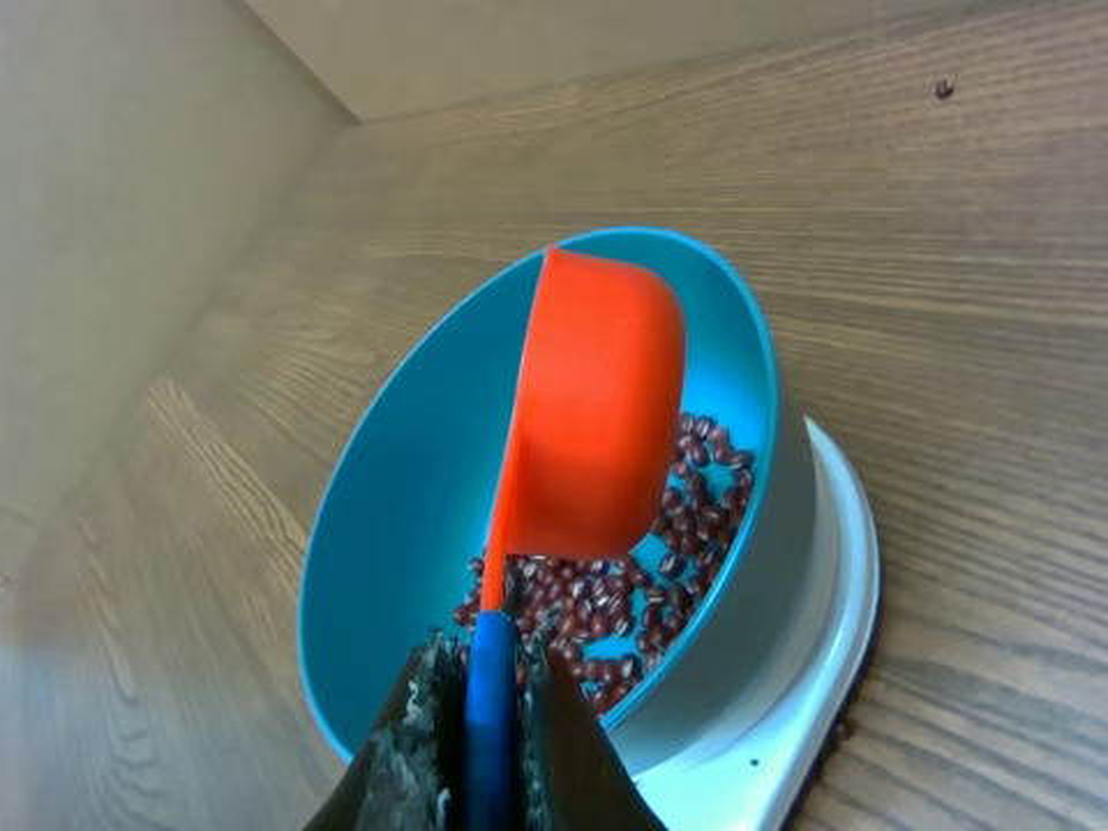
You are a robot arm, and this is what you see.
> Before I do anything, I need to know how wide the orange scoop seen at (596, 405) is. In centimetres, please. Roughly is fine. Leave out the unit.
3
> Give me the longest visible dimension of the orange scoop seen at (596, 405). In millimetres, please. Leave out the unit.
55
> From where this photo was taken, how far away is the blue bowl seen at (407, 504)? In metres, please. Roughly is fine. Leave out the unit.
0.28
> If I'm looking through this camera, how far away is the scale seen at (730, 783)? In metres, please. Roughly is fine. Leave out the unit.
0.20
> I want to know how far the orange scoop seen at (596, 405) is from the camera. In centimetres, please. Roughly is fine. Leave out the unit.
13
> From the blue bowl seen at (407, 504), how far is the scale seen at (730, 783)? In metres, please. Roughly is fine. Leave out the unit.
0.14
